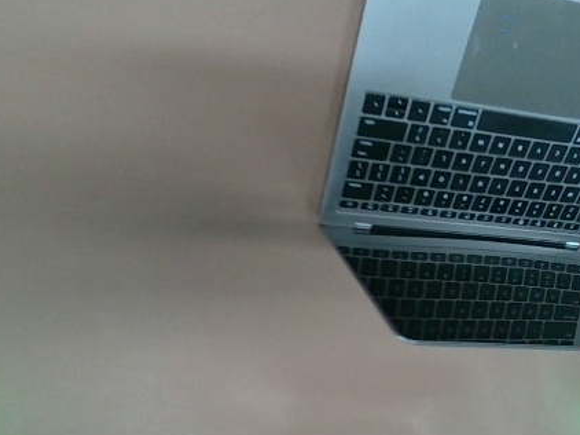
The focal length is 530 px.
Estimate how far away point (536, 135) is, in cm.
45.3
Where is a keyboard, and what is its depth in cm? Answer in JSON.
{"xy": [433, 160], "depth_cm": 45.0}
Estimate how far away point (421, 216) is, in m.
0.481
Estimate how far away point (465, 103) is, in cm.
42.7
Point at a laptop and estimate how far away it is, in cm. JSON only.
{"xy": [513, 109], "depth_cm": 43.6}
